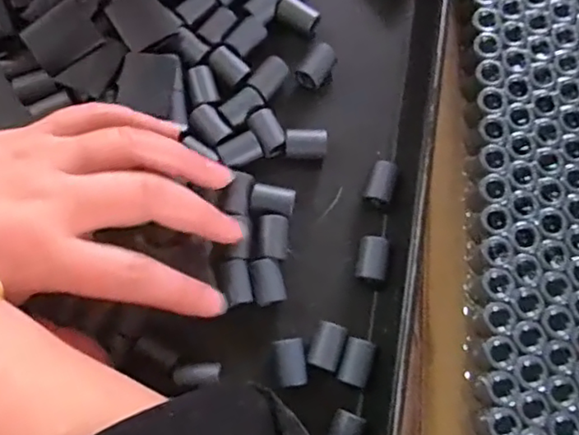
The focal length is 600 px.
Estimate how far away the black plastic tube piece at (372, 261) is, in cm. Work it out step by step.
Edge pixels: (377, 236), (369, 281)
Real size ≈ 2.1 cm
Size in pixels = √((377 - 369)² + (281 - 236)²) = 46 px
Depth = focal length · real size / size in pixels = 600 · 2.1 / 46 = 27.4 cm
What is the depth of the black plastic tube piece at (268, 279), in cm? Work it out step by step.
Edge pixels: (261, 258), (272, 303)
Real size ≈ 2.1 cm
Size in pixels = √((272 - 261)² + (303 - 258)²) = 46 px
Depth = focal length · real size / size in pixels = 600 · 2.1 / 46 = 27.4 cm
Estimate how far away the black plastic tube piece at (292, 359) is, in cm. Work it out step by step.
Edge pixels: (288, 338), (293, 386)
Real size ≈ 2.1 cm
Size in pixels = √((293 - 288)² + (386 - 338)²) = 48 px
Depth = focal length · real size / size in pixels = 600 · 2.1 / 48 = 26.2 cm
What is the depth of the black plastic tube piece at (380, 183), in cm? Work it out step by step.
Edge pixels: (390, 161), (374, 205)
Real size ≈ 2.2 cm
Size in pixels = √((390 - 374)² + (205 - 161)²) = 47 px
Depth = focal length · real size / size in pixels = 600 · 2.2 / 47 = 28.1 cm
